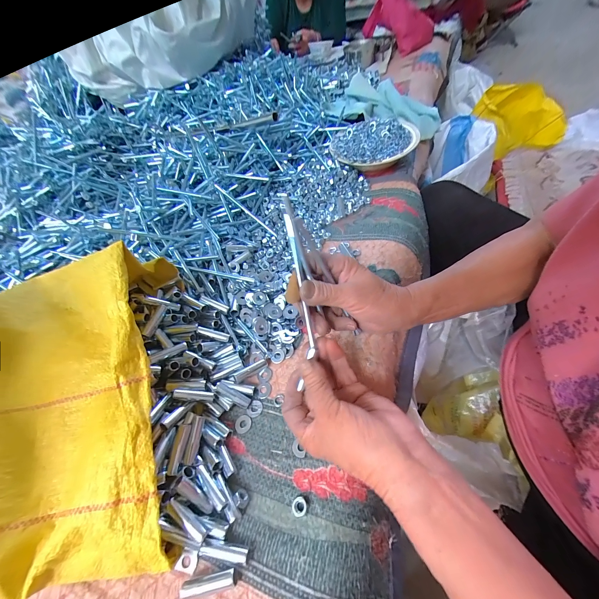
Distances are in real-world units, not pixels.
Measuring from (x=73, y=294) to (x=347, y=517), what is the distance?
37.5cm

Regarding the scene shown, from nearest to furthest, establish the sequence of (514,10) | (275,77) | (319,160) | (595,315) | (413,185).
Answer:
1. (595,315)
2. (413,185)
3. (319,160)
4. (275,77)
5. (514,10)

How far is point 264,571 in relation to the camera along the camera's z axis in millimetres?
207

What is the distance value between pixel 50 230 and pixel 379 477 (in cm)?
66.5

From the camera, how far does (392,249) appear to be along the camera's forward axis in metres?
0.386

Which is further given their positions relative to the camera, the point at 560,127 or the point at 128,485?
the point at 560,127

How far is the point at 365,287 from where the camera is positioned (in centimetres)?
25.5

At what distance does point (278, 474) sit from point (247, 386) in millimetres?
94

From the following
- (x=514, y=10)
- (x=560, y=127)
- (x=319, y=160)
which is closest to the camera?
(x=319, y=160)

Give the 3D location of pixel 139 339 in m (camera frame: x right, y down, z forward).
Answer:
(-0.154, 0.038, 0.249)

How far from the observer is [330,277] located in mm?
265

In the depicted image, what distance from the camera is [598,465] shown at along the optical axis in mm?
172

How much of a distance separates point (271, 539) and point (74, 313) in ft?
1.059

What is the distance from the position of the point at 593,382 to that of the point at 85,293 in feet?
1.618

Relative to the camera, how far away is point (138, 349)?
245 mm

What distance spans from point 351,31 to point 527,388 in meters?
2.152

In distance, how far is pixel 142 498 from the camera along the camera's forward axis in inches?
7.91

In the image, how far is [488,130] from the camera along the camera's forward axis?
0.676 meters

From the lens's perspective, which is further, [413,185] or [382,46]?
[382,46]

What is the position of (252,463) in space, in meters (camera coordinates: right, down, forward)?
(-0.047, 0.165, 0.260)

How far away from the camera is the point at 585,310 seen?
20.6 cm

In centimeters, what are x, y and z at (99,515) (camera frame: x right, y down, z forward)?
(-15.1, 16.4, 19.6)

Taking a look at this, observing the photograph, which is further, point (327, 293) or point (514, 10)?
point (514, 10)
